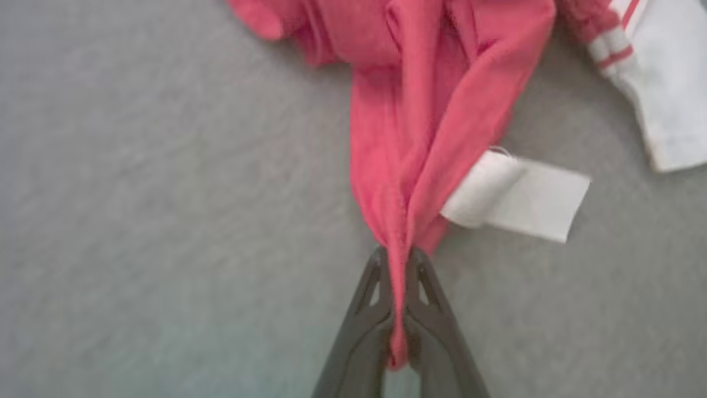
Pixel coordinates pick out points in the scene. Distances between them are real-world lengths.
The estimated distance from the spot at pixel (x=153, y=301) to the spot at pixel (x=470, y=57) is 13 cm.
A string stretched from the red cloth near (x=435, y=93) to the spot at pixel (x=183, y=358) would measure 11 cm.
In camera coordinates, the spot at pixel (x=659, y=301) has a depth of 12 cm.
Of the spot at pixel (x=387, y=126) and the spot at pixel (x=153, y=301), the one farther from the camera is the spot at pixel (x=387, y=126).
